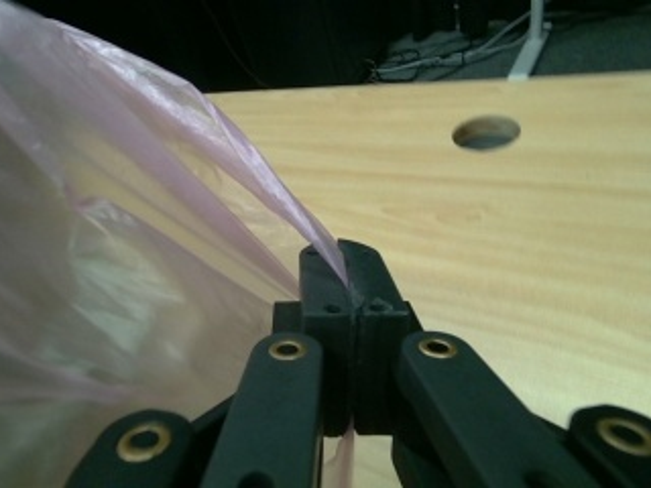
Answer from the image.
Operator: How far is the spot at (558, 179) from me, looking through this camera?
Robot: 11.6 inches.
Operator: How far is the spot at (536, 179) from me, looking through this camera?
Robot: 11.8 inches.
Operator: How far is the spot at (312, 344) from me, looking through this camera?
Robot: 2.8 inches.
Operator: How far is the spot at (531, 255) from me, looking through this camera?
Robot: 10.1 inches.
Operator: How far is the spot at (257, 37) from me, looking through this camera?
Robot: 61.2 inches.
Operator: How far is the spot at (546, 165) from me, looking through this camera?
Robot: 12.1 inches.
